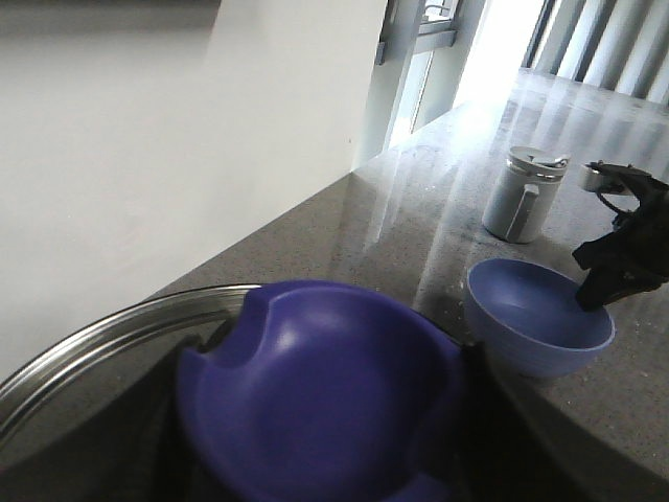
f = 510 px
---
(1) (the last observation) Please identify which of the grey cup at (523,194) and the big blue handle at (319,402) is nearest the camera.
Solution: the big blue handle
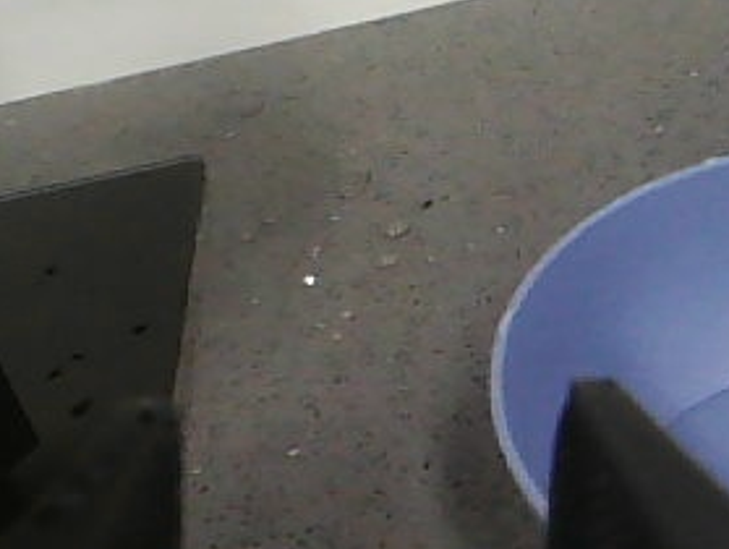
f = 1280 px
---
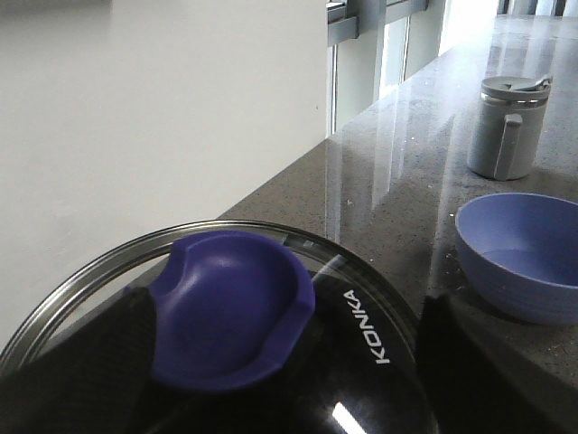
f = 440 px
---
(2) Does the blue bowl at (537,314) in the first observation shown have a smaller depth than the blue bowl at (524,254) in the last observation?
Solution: no
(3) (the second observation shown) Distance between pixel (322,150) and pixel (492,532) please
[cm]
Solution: about 21.6 centimeters
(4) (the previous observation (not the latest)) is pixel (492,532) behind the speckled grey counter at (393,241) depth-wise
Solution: no
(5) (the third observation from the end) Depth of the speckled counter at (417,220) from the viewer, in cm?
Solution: about 76.3 centimeters
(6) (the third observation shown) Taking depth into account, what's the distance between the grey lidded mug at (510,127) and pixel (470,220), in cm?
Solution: about 19.8 centimeters
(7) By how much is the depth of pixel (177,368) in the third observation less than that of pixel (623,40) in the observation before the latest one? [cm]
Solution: 36.1 centimeters
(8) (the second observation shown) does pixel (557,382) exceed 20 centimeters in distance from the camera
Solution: yes
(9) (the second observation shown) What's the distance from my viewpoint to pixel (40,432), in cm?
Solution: about 41.7 centimeters
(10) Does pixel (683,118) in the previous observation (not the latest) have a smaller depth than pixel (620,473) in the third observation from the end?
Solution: no
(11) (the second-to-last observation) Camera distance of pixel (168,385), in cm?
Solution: about 42.2 centimeters
